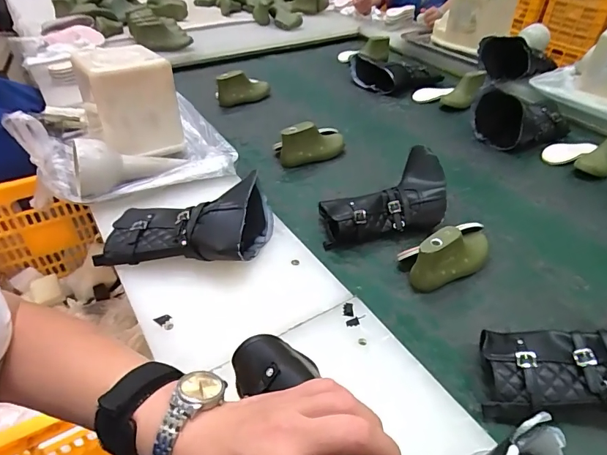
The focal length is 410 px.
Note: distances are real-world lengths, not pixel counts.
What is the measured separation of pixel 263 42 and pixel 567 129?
2.896 feet

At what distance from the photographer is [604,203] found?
0.795 meters

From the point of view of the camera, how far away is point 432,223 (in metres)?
0.681

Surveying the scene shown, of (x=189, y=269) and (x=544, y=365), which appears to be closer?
(x=544, y=365)

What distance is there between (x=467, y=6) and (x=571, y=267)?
913mm

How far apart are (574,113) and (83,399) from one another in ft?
3.776

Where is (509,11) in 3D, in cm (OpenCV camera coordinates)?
(64.5, -67.5, 127.7)

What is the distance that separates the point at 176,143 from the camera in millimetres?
731

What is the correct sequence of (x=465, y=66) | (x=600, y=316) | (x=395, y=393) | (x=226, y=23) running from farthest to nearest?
(x=226, y=23) > (x=465, y=66) > (x=600, y=316) > (x=395, y=393)

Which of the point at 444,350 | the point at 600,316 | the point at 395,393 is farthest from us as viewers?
the point at 600,316

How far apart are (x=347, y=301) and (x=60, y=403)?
0.330 meters

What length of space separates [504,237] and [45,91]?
1.100 m

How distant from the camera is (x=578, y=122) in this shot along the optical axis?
993mm

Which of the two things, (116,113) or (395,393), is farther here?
(116,113)

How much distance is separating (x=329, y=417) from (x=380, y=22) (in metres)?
1.629

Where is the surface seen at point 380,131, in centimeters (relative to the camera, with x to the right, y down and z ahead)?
(19.0, -23.7, 100.8)

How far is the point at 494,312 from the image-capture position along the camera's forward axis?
0.586m

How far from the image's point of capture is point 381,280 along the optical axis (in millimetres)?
617

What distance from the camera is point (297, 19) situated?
146.3cm

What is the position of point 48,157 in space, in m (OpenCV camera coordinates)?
(-0.444, -0.122, 0.712)

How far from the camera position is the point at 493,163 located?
890mm

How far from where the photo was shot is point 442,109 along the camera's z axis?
3.653 feet

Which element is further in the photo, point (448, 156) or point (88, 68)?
point (448, 156)
